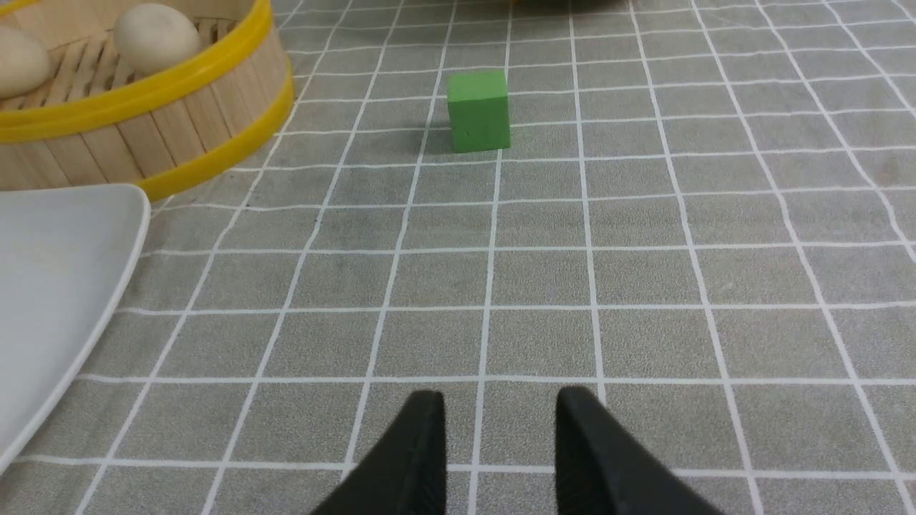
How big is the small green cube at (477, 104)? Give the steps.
Actual span ~ 4.6 cm
Edges: (475, 72), (482, 150)
Apparent span = sqrt((482 - 475)**2 + (150 - 72)**2) = 78 px
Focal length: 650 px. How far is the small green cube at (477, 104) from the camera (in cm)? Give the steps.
Distance = focal length * actual span / apparent span = 650 * 4.6 / 78 = 38.3 cm
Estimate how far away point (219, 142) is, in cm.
38.9
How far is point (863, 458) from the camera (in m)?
0.227
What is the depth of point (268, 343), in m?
0.291
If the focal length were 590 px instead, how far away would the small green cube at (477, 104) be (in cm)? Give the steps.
Distance = focal length * actual span / apparent span = 590 * 4.6 / 78 = 34.8 cm
